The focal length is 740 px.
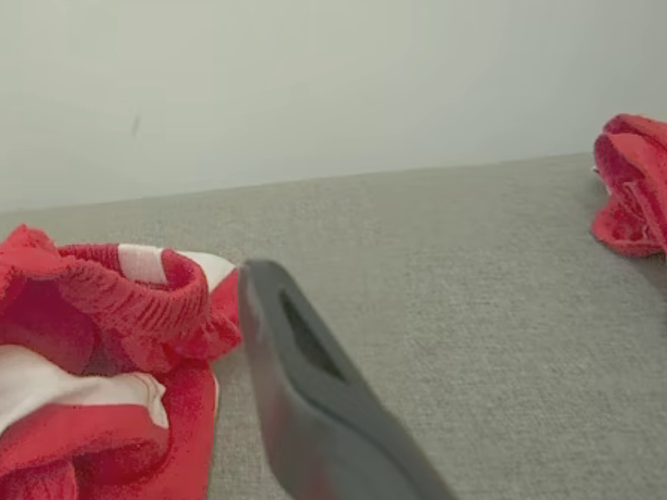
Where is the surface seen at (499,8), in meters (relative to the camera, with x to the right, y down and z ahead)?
(0.113, -0.175, 0.582)

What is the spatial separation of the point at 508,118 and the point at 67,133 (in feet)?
1.15

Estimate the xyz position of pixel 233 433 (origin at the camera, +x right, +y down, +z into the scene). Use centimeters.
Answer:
(-3.4, 6.4, 25.5)

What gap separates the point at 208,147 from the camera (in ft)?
1.99

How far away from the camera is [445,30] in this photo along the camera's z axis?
584 millimetres

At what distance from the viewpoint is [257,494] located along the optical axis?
0.767 feet

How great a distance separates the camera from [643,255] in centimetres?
34.8

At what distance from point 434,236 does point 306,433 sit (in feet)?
0.97

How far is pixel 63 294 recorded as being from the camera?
0.740 ft

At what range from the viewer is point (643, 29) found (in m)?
0.60

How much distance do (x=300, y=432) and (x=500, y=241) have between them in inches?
11.70

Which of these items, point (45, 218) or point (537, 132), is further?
point (537, 132)

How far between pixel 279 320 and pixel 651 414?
205 mm

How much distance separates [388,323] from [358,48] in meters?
0.33

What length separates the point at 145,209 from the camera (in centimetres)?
43.3

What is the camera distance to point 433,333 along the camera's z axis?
0.30 metres

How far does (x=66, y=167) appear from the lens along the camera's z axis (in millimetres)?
600

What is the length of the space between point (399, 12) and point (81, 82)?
249mm

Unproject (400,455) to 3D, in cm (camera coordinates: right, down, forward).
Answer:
(0.7, 2.1, 8.0)
